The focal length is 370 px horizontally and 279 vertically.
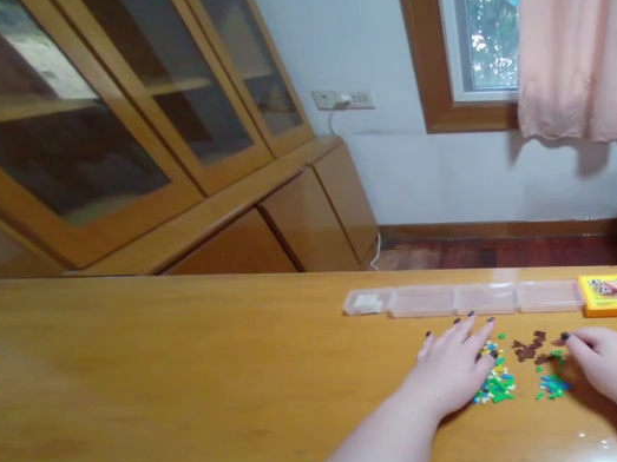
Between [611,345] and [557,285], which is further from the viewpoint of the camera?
[557,285]

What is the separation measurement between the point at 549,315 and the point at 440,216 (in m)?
1.583

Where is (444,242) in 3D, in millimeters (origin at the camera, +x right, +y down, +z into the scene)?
(649, 57, 1929)

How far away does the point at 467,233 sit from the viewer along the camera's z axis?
6.116ft

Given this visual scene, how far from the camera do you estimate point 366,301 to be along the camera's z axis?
0.577 m

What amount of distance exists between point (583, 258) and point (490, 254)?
0.466 meters

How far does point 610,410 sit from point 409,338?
289 millimetres

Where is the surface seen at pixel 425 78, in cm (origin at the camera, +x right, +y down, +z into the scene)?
(42.4, -79.3, 151.6)

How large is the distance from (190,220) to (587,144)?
147.3 centimetres

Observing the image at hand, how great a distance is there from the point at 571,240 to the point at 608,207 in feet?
0.937

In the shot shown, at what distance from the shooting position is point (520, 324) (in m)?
0.437

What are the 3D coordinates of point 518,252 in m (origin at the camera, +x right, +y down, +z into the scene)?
(0.951, 0.114, 1.649)

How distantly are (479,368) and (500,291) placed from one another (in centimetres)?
19.5

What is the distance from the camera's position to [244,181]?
1.363 metres

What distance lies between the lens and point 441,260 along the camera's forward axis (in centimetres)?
180.7

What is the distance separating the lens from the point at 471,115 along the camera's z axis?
1.501 meters

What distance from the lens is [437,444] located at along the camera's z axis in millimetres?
346

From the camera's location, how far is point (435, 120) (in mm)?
1593

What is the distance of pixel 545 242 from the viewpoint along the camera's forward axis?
62.08 inches
